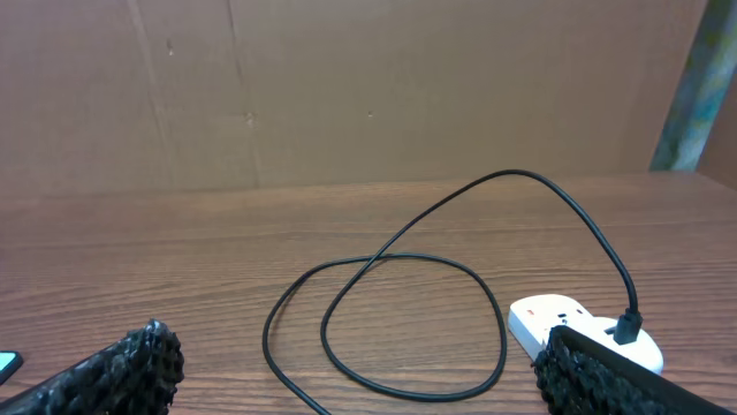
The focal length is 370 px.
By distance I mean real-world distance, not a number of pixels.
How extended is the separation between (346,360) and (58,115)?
24.12 inches

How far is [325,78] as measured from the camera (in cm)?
56.9

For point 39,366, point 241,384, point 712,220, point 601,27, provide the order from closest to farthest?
point 241,384
point 39,366
point 712,220
point 601,27

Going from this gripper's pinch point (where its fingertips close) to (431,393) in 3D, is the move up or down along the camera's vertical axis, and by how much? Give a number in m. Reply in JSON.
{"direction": "down", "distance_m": 0.107}

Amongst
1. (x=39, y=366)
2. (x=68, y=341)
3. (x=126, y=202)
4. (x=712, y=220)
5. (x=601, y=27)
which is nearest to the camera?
(x=39, y=366)

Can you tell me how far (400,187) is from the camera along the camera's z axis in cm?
61.1

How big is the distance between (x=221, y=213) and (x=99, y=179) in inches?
10.24

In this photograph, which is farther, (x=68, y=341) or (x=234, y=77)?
(x=234, y=77)

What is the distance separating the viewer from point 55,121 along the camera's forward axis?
1.946 feet

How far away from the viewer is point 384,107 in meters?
0.59

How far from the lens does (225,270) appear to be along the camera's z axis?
1.414 feet

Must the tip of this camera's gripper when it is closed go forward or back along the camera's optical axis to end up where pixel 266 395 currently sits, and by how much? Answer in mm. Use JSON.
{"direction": "forward", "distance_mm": 190}

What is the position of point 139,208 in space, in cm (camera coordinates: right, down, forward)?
(-35.8, 0.4, 59.0)

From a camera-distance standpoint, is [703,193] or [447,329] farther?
[703,193]

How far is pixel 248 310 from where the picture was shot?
370 millimetres

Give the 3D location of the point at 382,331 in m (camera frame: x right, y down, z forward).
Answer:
(0.016, 0.114, 0.338)

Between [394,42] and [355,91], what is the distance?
92 mm

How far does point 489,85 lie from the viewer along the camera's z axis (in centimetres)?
57.5

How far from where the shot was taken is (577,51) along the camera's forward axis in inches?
21.83

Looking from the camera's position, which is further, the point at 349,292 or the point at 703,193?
the point at 703,193

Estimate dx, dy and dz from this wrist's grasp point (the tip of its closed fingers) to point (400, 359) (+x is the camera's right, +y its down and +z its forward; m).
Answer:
(0.029, 0.093, 0.216)

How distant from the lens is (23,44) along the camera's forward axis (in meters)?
0.55

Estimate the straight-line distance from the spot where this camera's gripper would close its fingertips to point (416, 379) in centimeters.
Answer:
22.6

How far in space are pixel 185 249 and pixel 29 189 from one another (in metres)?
0.40

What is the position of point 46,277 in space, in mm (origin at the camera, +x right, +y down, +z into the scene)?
(-373, 84, 434)

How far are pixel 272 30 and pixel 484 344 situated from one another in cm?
49.3

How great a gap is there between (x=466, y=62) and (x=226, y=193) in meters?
0.44
